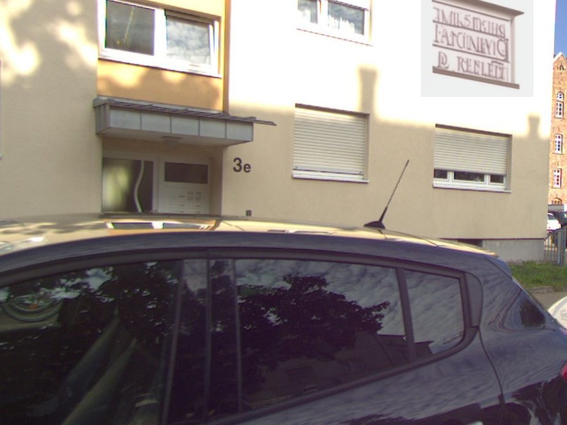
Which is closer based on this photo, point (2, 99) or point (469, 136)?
point (2, 99)

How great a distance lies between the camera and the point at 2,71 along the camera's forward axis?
10.0 metres

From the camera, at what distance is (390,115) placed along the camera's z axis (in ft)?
42.7

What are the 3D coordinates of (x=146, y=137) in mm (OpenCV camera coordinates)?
(-2238, -1212, 11081)

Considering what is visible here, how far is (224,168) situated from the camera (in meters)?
11.5

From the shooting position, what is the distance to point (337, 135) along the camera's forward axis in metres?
12.6

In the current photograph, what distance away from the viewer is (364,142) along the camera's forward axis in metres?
12.9

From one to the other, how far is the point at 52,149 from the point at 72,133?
0.37 meters

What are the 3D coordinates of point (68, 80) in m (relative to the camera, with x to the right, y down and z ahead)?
(-3.25, -1.97, 10.41)

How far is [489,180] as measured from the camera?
47.4 ft

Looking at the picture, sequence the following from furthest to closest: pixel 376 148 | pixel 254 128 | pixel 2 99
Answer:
pixel 376 148, pixel 254 128, pixel 2 99

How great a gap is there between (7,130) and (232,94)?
356 cm

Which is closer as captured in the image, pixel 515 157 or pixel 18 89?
pixel 18 89

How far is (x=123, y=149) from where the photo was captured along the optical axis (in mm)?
11304

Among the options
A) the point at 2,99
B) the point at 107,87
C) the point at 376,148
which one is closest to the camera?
the point at 2,99

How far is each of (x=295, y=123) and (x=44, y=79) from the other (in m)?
4.22

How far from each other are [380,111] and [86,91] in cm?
558

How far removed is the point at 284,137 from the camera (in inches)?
470

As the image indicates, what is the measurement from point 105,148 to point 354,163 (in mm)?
4685

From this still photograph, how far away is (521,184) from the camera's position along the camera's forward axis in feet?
48.3

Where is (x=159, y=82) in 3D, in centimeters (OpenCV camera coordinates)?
(-207, -215, 1130)

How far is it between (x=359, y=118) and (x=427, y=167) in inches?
76.9

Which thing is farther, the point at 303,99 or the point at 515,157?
the point at 515,157
